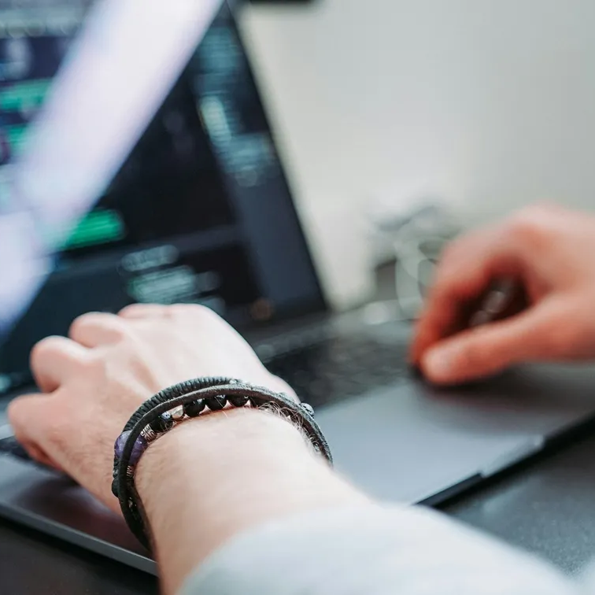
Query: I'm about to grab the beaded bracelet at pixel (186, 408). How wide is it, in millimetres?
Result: approximately 63 millimetres
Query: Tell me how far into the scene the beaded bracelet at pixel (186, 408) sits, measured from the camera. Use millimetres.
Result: approximately 441 millimetres
